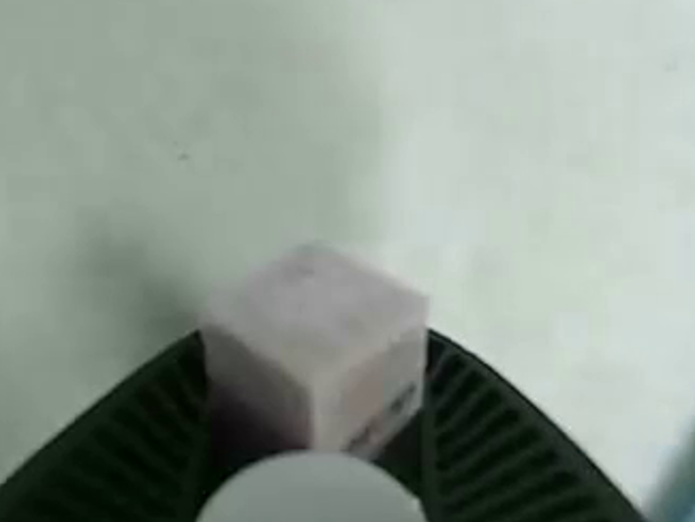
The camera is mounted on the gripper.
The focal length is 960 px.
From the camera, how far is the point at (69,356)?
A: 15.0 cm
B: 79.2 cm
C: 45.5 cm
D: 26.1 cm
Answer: A
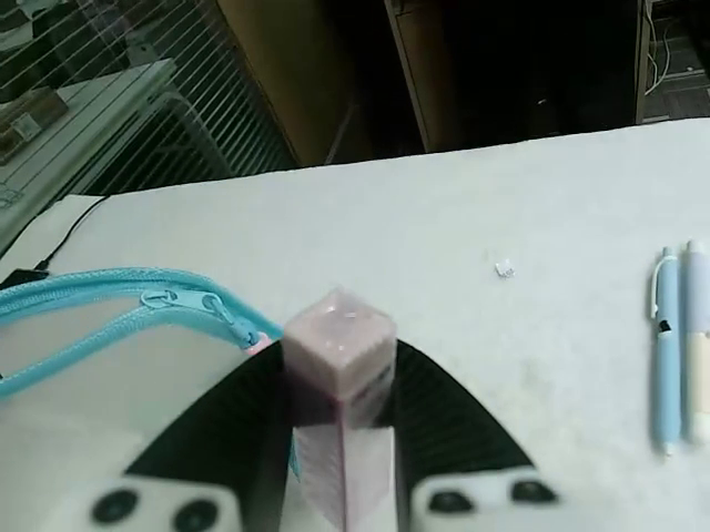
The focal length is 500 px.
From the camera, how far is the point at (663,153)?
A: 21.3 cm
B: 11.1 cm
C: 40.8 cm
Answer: C
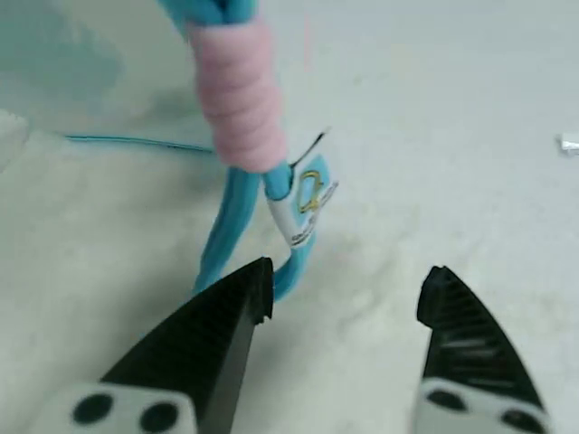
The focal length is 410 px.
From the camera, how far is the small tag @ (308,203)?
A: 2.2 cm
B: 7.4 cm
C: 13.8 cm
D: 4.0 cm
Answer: C
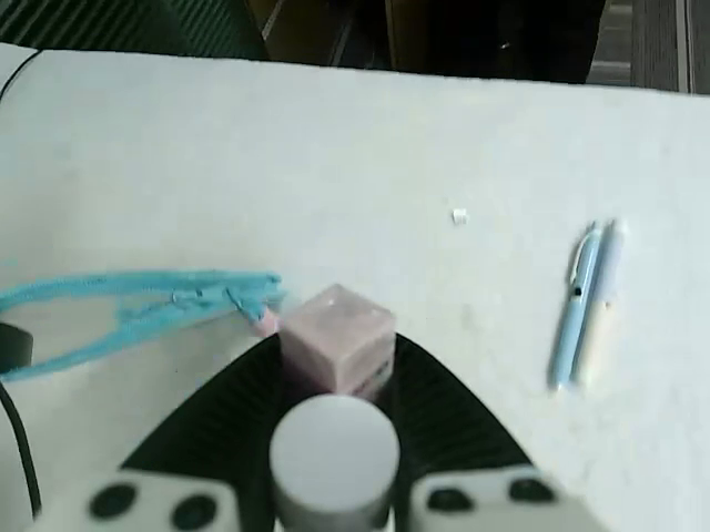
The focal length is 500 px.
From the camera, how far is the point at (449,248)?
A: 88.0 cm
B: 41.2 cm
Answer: B
